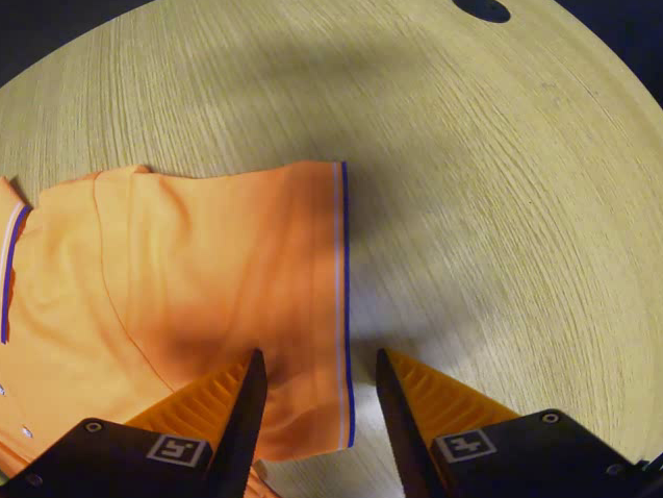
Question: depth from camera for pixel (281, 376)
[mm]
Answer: That's 135 millimetres.

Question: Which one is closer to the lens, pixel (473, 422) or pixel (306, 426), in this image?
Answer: Should be pixel (473, 422).

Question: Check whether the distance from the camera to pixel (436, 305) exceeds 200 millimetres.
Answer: no

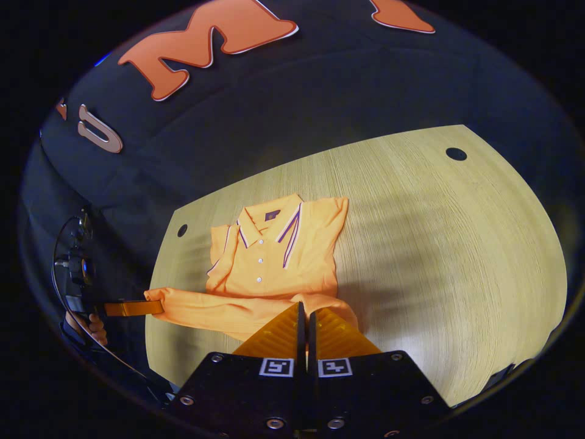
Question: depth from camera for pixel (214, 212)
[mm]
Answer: That's 559 millimetres.

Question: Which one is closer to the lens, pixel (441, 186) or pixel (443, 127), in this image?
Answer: Should be pixel (441, 186).

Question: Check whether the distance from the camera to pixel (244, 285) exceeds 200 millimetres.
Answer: yes

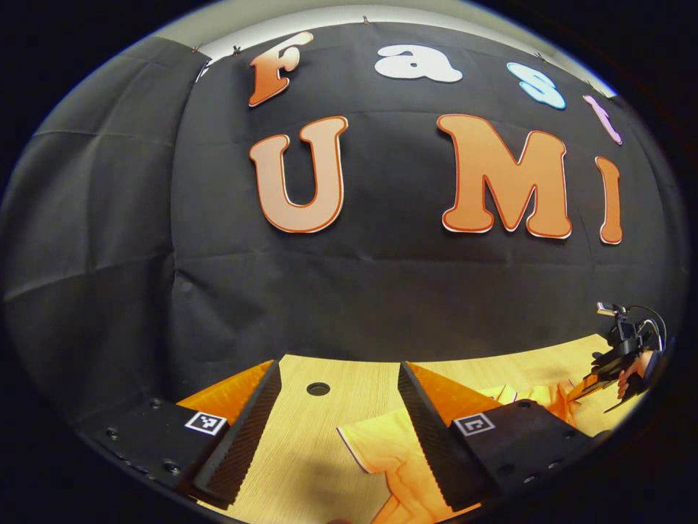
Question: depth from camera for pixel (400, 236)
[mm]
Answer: That's 505 millimetres.

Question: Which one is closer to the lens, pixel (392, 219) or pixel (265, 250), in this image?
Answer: Should be pixel (392, 219).

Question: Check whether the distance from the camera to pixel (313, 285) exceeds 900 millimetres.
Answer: no

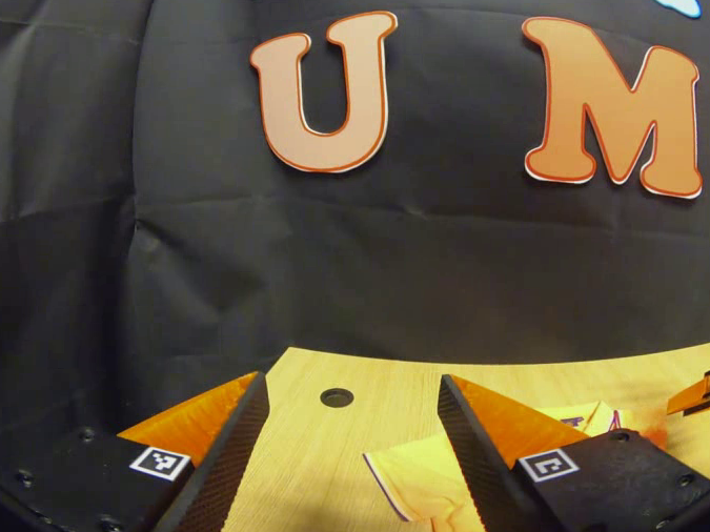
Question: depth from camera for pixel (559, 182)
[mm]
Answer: That's 444 millimetres.

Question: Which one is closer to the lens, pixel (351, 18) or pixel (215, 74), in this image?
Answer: Should be pixel (351, 18).

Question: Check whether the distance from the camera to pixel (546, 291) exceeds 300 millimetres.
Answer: yes

